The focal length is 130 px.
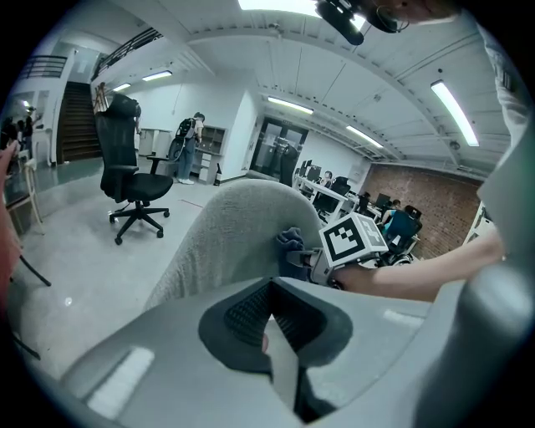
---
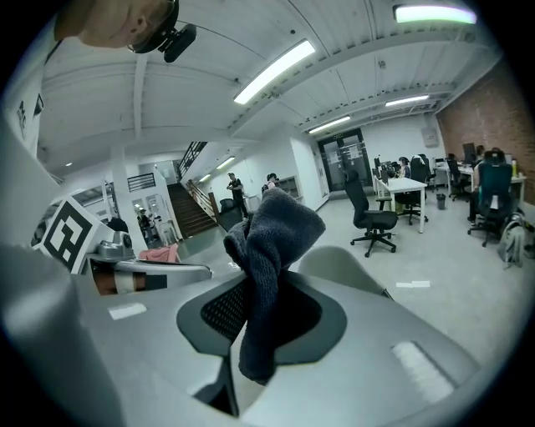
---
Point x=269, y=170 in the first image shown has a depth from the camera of 4.68 metres.
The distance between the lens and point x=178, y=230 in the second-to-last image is 1.11 metres.
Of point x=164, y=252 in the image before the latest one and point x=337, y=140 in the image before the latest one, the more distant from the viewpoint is point x=337, y=140 in the image before the latest one.
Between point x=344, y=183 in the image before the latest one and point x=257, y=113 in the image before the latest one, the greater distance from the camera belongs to point x=257, y=113 in the image before the latest one.
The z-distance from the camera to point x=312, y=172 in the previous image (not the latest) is 2.51 metres.
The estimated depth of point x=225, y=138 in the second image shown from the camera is 2.82 metres.
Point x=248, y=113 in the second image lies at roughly 2.27 metres from the camera.
